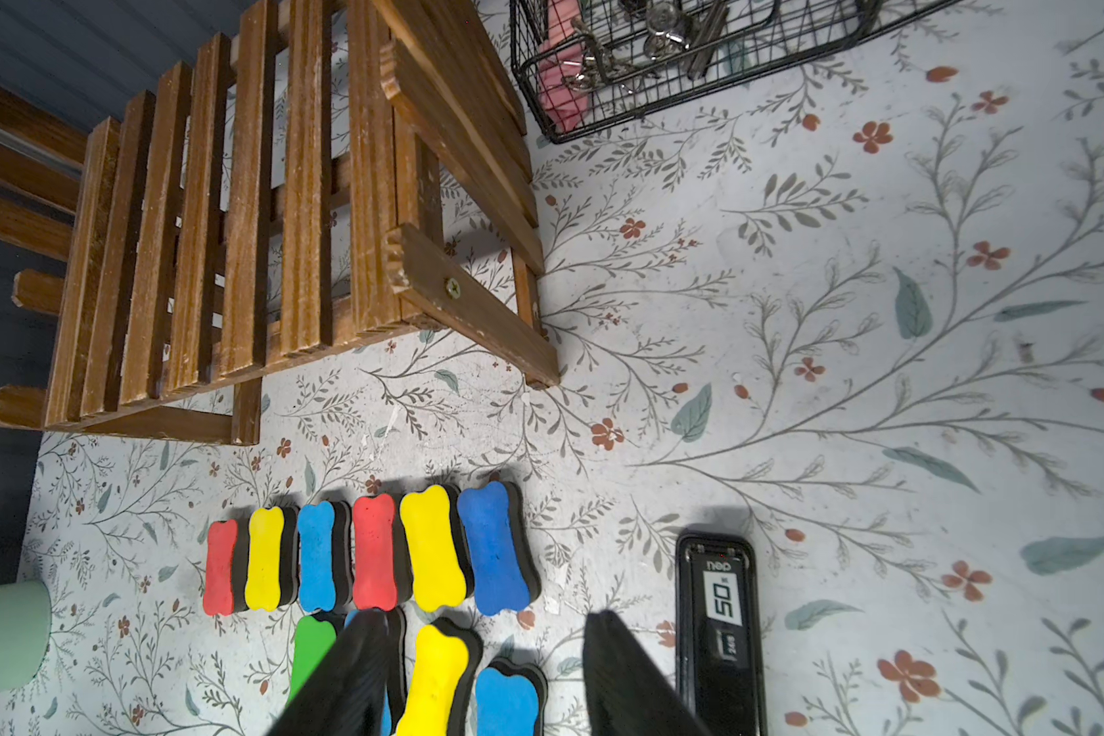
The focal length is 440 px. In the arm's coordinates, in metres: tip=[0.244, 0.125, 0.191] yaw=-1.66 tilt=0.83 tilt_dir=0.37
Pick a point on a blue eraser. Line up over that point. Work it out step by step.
Blue eraser: pixel (506, 578)
Where the gripper would land: (632, 553)
Gap right in the picture ~ -0.071 m
Gap up in the picture ~ -0.014 m
Picture right, in the arm's axes = (cos(yaw), sin(yaw)) = (cos(-1.66), sin(-1.66)) = (-0.089, -0.996)
Picture up, in the arm's axes = (-sin(yaw), cos(yaw)) = (0.996, -0.089)
Move = gap right * picture right + gap up * picture up = -0.071 * (-0.089, -0.996) + (-0.014) * (0.996, -0.089) = (-0.008, 0.072) m
New position = tip + move = (0.244, 0.125) + (-0.008, 0.072) = (0.236, 0.197) m
Length of the move = sqrt((-0.008)**2 + 0.072**2) = 0.072 m
Lined up before the move (within 0.02 m)? 0.072 >= 0.02, so no
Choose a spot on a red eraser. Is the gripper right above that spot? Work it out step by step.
Red eraser: pixel (384, 570)
Where the gripper would land: (632, 553)
Gap right in the picture ~ -0.162 m
Gap up in the picture ~ -0.016 m
Picture right, in the arm's axes = (cos(yaw), sin(yaw)) = (cos(-1.66), sin(-1.66)) = (-0.089, -0.996)
Picture up, in the arm's axes = (-sin(yaw), cos(yaw)) = (0.996, -0.089)
Move = gap right * picture right + gap up * picture up = -0.162 * (-0.089, -0.996) + (-0.016) * (0.996, -0.089) = (-0.002, 0.163) m
New position = tip + move = (0.244, 0.125) + (-0.002, 0.163) = (0.242, 0.288) m
Length of the move = sqrt((-0.002)**2 + 0.163**2) = 0.163 m
Lined up (within 0.02 m)? 0.163 >= 0.02, so no
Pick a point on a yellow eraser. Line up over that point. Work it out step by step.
Yellow eraser: pixel (440, 587)
Where the gripper would land: (632, 553)
Gap right in the picture ~ -0.118 m
Gap up in the picture ~ -0.023 m
Picture right, in the arm's axes = (cos(yaw), sin(yaw)) = (cos(-1.66), sin(-1.66)) = (-0.089, -0.996)
Picture up, in the arm's axes = (-sin(yaw), cos(yaw)) = (0.996, -0.089)
Move = gap right * picture right + gap up * picture up = -0.118 * (-0.089, -0.996) + (-0.023) * (0.996, -0.089) = (-0.012, 0.120) m
New position = tip + move = (0.244, 0.125) + (-0.012, 0.120) = (0.232, 0.245) m
Length of the move = sqrt((-0.012)**2 + 0.120**2) = 0.121 m
Lined up before the move (within 0.02 m)? 0.121 >= 0.02, so no
